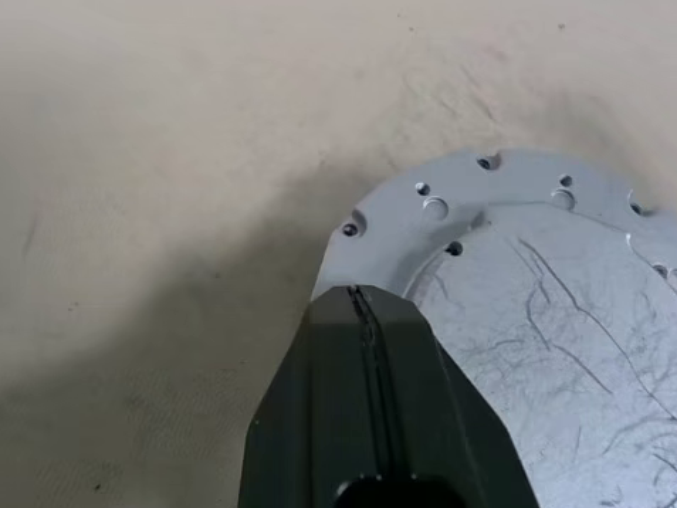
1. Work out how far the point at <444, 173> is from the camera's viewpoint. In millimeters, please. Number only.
120
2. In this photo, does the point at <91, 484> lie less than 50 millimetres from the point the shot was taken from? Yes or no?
no
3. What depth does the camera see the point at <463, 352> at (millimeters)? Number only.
100
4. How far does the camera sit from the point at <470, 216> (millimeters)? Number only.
116
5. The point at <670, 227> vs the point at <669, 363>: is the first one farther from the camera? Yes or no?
yes
